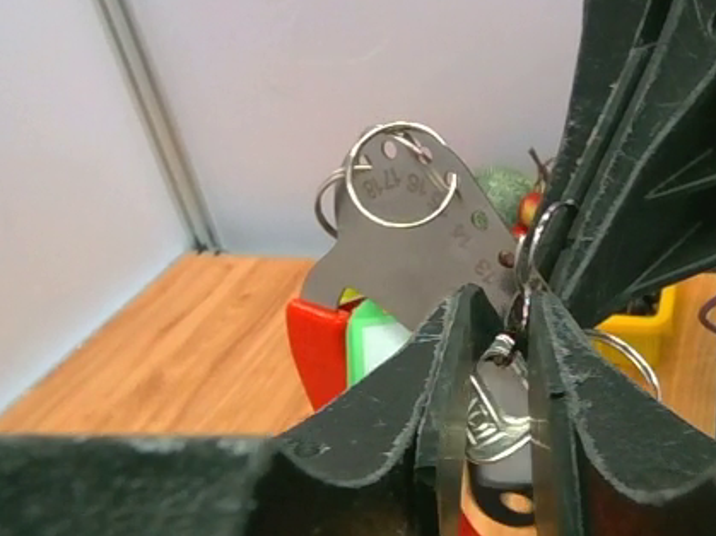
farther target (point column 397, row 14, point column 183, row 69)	point column 183, row 69
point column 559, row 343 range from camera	112 mm
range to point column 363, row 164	164 mm
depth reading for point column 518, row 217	744 mm
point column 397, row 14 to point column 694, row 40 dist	707 mm
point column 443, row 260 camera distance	158 mm
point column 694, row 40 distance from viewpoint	152 mm
